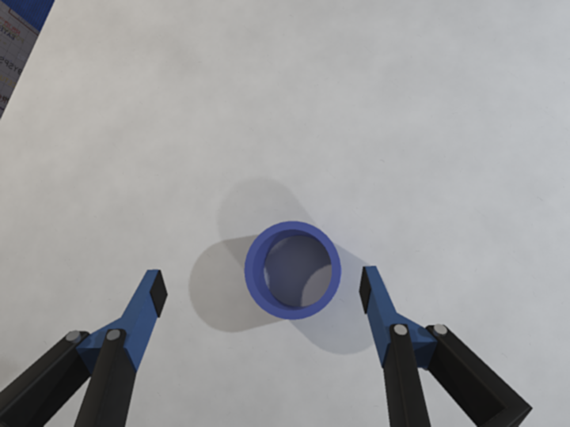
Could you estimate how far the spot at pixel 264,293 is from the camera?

I'd estimate 13.4 in.

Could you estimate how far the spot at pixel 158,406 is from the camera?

I'd estimate 14.5 in.

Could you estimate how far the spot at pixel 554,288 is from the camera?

I'd estimate 12.8 in.

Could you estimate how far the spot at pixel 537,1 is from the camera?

I'd estimate 15.0 in.

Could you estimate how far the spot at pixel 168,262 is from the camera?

I'd estimate 15.6 in.

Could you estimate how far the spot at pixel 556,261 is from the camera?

I'd estimate 13.0 in.

